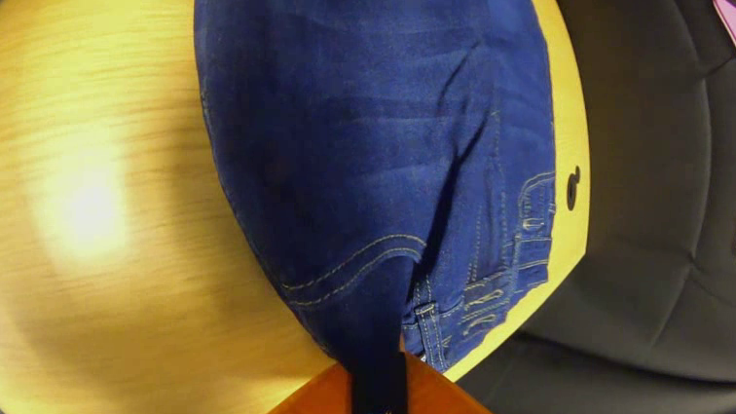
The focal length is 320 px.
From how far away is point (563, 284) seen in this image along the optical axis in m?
0.50

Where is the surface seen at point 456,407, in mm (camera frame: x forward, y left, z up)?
(77, -28, -72)

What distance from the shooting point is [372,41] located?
0.417ft

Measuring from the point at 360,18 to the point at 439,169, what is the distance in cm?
9.4

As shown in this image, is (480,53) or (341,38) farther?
(480,53)

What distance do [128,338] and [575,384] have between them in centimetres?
63.6

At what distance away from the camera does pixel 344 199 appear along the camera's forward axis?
119 mm

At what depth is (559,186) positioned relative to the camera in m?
0.33

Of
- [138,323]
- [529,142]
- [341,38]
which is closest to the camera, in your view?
[138,323]

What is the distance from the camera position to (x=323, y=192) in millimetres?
114

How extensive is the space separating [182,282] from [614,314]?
0.64 metres

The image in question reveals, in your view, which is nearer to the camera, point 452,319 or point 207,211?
point 207,211

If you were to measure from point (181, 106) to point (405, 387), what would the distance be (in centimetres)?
13.7

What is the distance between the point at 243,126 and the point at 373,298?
0.09 meters

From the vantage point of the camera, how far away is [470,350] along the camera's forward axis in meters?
0.19

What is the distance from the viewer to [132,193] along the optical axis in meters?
0.08

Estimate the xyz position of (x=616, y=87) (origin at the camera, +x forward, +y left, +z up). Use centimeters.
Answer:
(35.0, -40.1, 22.7)

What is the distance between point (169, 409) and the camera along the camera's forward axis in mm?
87

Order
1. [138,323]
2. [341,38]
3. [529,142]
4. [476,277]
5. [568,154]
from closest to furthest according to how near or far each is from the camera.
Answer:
1. [138,323]
2. [341,38]
3. [476,277]
4. [529,142]
5. [568,154]

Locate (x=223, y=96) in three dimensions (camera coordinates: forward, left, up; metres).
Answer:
(0.090, 0.048, 0.042)

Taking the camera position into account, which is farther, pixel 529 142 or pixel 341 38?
pixel 529 142

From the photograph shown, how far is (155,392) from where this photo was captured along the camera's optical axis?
0.08 metres

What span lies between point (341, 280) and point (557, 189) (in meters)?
0.32
